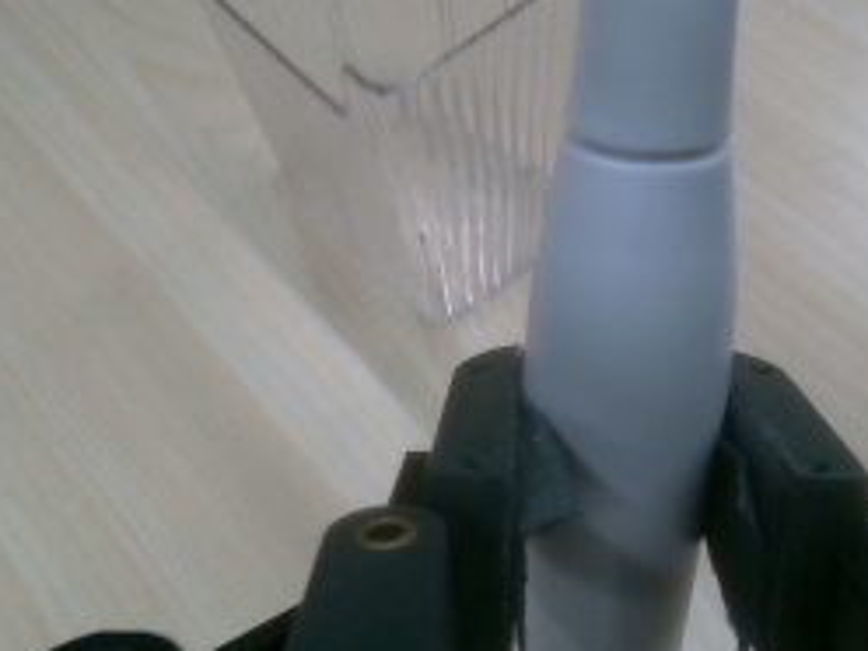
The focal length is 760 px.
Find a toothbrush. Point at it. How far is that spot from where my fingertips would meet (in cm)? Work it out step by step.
Where the fingertips would meet: at (601, 401), depth ≈ 11.2 cm
Toothbrush: at (631, 281), depth ≈ 7.8 cm
Ahead = object depth - fingertip depth = 7.8 - 11.2 = -3.4 cm
Right of the fingertips ≈ 0.0 cm
Down from the fingertips ≈ -1.4 cm
Straight-line distance = sqrt(ahead^2 + right^2 + down^2) = sqrt((-3.4)^2 + 0.0^2 + (-1.4)^2) = 3.7 cm
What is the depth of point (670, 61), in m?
0.070
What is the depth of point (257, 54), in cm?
20.7
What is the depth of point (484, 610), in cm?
7.4
